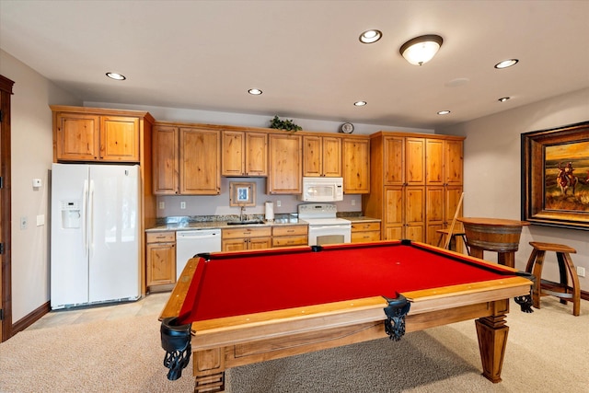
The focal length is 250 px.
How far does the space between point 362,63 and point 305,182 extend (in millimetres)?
2044

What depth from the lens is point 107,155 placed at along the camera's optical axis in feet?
10.1

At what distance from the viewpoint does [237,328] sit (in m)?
1.03

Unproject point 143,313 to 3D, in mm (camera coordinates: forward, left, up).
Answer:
(2805, 1711, -1321)

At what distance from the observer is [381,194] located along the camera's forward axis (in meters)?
4.18

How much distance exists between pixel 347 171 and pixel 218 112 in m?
2.36

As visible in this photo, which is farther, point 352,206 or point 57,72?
point 352,206

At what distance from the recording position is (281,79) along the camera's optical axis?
280 centimetres

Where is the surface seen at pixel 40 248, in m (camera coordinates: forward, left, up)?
(2.70, 2.77, -0.57)

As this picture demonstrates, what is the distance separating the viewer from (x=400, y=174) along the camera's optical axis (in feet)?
13.9

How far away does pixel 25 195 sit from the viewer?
2494 millimetres

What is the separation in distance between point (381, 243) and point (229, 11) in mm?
2344

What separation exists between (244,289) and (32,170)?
2816 millimetres

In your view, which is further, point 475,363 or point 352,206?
point 352,206

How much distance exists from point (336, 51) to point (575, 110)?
324cm

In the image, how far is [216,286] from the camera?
1498 millimetres

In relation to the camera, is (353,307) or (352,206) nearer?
(353,307)

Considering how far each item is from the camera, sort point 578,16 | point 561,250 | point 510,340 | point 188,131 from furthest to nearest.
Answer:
point 188,131 > point 561,250 > point 510,340 > point 578,16

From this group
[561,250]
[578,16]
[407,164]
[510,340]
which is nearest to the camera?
[578,16]

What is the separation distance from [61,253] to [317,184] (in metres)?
3.42

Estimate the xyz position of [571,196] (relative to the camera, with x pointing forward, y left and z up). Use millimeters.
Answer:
(3143, -3503, 0)

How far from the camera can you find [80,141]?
2.99 metres

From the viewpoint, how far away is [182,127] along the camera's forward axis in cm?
360
